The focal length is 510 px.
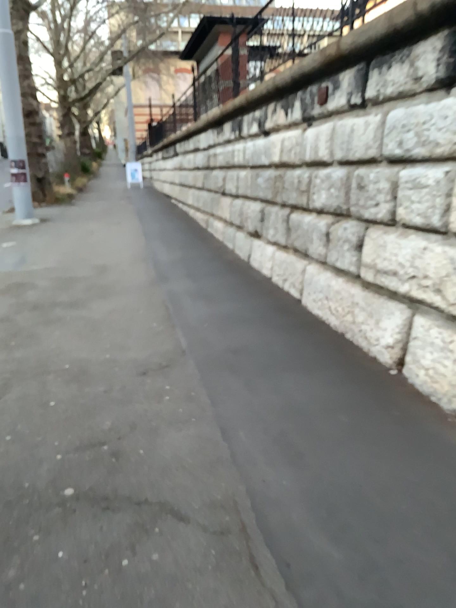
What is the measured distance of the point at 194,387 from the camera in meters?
3.31

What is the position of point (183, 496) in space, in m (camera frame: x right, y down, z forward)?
(-0.20, 0.88, 2.27)

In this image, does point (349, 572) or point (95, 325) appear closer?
point (349, 572)

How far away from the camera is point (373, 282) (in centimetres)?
394

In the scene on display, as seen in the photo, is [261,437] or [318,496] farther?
[261,437]

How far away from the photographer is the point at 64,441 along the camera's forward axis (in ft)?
8.91

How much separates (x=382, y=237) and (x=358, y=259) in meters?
0.40

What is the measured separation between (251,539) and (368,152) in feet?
10.1

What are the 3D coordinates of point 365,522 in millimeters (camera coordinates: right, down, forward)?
(563, 914, 2076)

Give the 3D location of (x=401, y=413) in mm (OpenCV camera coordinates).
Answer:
(996, 662, 2922)

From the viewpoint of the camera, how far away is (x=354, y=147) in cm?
429

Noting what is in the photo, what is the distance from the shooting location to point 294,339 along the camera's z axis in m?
4.15

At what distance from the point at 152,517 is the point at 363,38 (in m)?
3.85

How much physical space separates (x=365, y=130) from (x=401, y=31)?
2.52 feet

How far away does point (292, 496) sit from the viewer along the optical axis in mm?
2244

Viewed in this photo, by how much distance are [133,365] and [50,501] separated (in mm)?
1483

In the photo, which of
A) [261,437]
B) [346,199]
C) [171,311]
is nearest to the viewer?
[261,437]

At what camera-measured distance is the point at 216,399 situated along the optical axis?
3.15 metres

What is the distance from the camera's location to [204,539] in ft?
6.63

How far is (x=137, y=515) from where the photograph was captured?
7.09 ft

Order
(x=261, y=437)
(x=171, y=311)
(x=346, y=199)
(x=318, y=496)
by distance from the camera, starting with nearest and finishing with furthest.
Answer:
(x=318, y=496)
(x=261, y=437)
(x=346, y=199)
(x=171, y=311)

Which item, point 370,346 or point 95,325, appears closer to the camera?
point 370,346

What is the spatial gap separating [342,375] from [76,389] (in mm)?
1771
